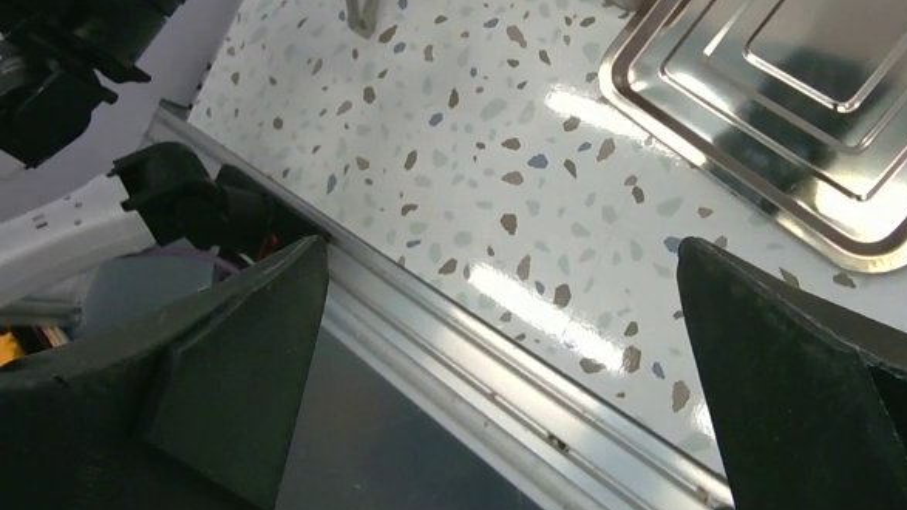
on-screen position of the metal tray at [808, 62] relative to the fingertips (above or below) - above
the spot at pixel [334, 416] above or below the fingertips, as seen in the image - below
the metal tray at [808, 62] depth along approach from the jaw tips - 9.8 inches
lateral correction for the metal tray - 8.3 inches right
